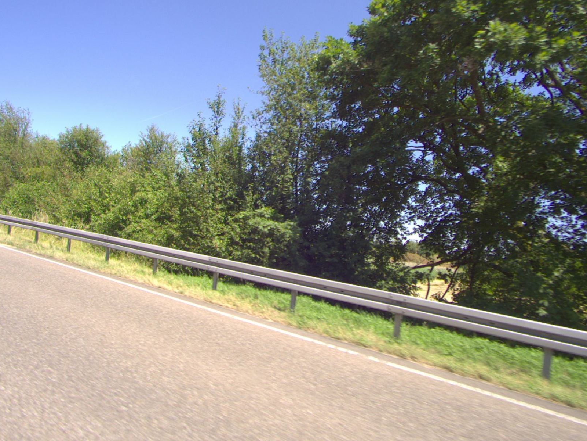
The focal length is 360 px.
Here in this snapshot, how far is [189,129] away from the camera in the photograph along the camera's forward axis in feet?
42.2

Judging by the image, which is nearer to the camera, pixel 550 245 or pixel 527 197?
pixel 550 245

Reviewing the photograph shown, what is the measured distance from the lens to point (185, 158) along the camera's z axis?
12935 mm

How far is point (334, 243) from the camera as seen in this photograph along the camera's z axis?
1011cm

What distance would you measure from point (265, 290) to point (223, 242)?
9.06 ft

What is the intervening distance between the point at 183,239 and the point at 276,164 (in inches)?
170

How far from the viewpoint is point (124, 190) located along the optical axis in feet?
47.4

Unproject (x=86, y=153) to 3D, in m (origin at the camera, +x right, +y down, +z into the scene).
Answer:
(-11.60, -3.57, 19.98)

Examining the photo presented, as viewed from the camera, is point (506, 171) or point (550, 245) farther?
point (506, 171)

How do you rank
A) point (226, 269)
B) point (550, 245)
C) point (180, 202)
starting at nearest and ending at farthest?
point (226, 269), point (550, 245), point (180, 202)

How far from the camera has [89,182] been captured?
16.4 metres

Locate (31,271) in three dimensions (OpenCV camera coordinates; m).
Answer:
(-5.49, 1.02, 7.37)

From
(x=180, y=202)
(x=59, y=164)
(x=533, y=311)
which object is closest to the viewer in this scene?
(x=533, y=311)

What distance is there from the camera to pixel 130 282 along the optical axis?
764 cm

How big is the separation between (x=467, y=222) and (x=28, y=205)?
64.0 feet

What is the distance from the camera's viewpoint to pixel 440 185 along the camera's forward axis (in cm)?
1624

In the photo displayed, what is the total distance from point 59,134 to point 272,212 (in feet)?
51.6

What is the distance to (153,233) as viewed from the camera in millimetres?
11913

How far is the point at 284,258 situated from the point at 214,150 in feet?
13.5

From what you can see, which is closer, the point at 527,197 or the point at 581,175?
the point at 581,175

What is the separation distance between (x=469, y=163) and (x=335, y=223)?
16.1 ft

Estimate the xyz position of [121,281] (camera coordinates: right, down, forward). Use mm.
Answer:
(-3708, 1255, 7656)

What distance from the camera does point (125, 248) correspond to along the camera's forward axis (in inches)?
371
